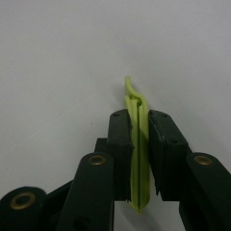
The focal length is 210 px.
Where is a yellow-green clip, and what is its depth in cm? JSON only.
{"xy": [138, 144], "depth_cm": 9.1}
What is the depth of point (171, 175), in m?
0.074
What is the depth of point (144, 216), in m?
0.099
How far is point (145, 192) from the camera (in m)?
0.089
